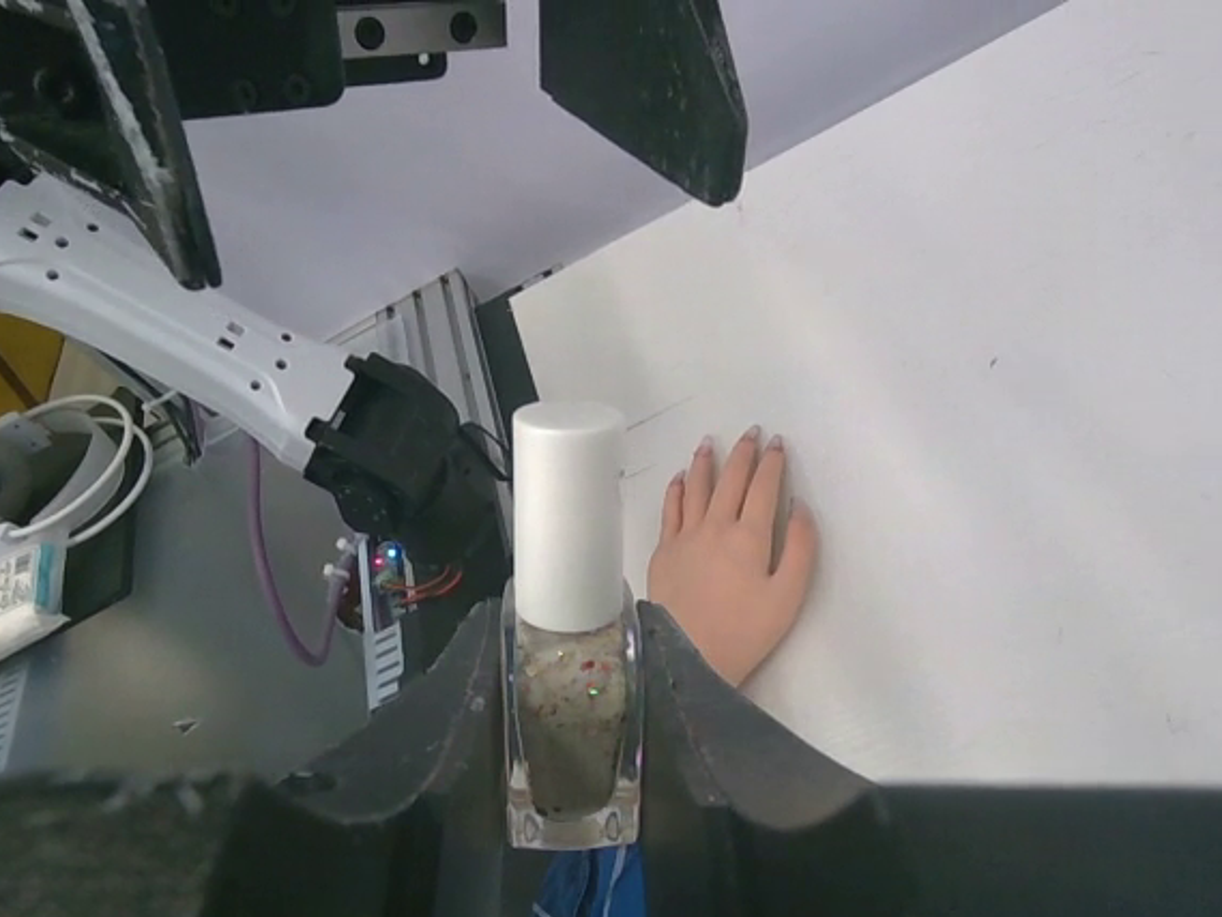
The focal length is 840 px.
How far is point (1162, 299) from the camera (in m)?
0.476
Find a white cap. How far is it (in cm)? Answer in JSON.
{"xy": [570, 512], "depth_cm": 11.5}
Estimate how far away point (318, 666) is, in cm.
57.7
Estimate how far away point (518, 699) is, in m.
0.120
